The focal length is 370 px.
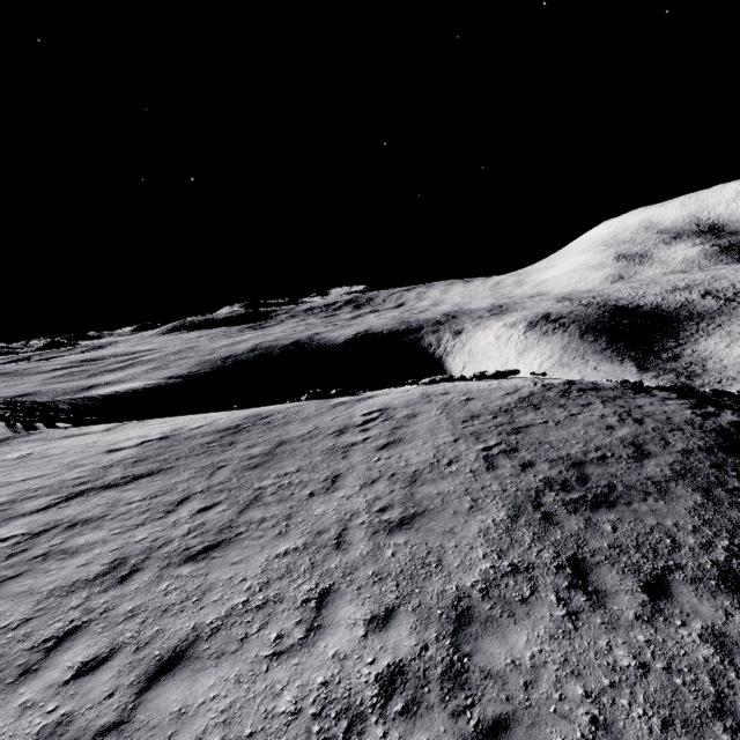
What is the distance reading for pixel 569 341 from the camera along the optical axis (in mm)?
69125

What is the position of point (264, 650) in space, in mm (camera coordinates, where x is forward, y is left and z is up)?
(5145, 1471, -3899)

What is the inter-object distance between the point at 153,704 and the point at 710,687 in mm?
6537

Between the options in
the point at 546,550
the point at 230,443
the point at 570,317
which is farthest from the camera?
the point at 570,317

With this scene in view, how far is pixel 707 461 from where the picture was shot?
9078 mm

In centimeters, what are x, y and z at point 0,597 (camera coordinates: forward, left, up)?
(704, 702, -432)

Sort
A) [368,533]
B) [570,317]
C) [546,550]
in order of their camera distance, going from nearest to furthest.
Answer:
[546,550], [368,533], [570,317]

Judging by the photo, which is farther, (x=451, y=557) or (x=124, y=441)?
(x=124, y=441)

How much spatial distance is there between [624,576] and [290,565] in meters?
5.52

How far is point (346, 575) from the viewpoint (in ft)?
20.9

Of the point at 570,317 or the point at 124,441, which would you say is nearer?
the point at 124,441

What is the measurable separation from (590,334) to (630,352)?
9005 mm

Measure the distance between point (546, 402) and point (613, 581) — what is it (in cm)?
952

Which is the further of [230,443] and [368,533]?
[230,443]

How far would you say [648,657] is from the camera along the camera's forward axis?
14.7 ft

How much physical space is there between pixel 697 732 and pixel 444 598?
114 inches

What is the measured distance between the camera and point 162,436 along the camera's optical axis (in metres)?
16.3

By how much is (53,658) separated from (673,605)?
29.5 ft

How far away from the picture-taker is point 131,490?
36.1ft

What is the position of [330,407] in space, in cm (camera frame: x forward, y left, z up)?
(1725, 186, -175)

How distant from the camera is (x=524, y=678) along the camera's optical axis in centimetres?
438

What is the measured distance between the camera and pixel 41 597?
22.6 feet

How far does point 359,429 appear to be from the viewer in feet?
44.7
